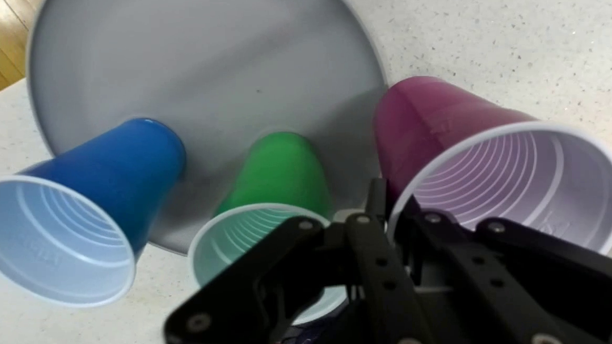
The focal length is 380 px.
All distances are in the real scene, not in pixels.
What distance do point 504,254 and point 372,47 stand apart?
17.3 cm

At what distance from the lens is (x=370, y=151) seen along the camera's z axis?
0.990 ft

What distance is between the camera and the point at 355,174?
0.313 m

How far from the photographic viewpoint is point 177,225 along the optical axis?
34.9cm

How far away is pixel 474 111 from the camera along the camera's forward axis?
15.2 centimetres

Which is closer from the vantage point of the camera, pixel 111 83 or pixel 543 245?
pixel 543 245

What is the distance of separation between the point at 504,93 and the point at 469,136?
0.179 meters

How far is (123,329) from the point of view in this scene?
0.437 meters

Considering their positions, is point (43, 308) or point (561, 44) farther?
point (43, 308)

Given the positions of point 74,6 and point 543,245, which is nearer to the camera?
point 543,245

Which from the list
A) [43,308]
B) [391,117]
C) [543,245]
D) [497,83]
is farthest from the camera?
[43,308]

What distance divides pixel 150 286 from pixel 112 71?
22.4 centimetres

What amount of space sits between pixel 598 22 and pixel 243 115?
25.4cm

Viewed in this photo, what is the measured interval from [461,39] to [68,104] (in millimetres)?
293

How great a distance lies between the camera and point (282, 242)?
115 millimetres

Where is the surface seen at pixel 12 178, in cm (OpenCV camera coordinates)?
(-14.4, 0.3, 19.2)

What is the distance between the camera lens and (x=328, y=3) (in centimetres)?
24.6

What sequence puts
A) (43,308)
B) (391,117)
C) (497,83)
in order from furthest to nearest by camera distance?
(43,308) → (497,83) → (391,117)

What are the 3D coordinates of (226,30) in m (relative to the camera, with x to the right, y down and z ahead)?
(-0.055, -0.098, 0.265)

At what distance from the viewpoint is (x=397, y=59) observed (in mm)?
271

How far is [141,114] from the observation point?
0.984 feet

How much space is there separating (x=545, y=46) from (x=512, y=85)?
3.2 cm

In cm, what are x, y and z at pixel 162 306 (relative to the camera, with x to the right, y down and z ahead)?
(-15.2, 14.3, 41.6)
